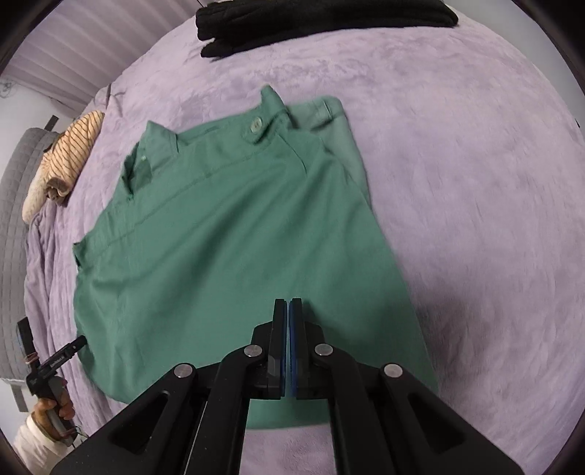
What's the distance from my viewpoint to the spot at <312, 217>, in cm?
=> about 15.9 centimetres
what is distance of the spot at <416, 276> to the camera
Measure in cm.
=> about 13.9 centimetres
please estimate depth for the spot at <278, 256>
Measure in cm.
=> about 15.9 centimetres
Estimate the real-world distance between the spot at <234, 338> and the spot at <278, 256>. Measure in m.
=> about 0.070 metres
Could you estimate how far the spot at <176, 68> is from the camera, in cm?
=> about 32.7 centimetres
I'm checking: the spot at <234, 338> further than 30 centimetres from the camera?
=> no
